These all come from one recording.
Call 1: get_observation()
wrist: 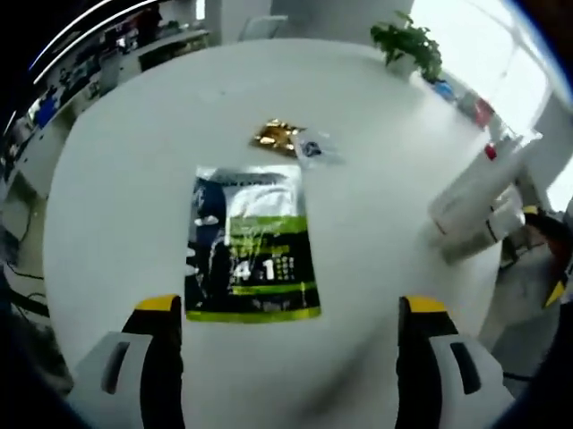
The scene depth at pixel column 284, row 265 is 0.162 m.
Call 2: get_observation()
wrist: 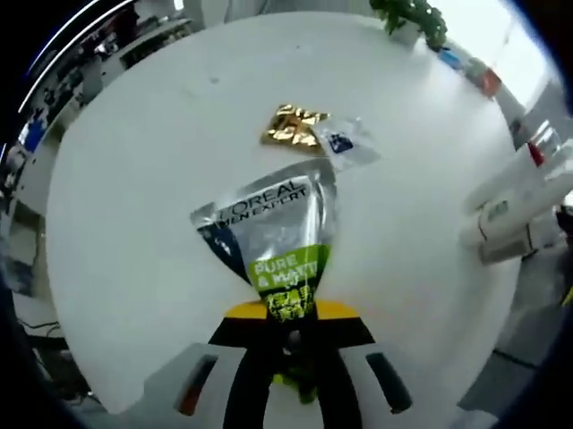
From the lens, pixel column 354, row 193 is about 0.160 m away.
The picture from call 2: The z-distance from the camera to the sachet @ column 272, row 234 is 0.109 m.
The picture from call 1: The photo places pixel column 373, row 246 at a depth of 0.182 m.
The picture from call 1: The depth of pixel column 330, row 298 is 0.154 m.
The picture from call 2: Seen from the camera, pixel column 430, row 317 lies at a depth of 0.120 m.
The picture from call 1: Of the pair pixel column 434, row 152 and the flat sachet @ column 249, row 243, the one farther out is pixel column 434, row 152.
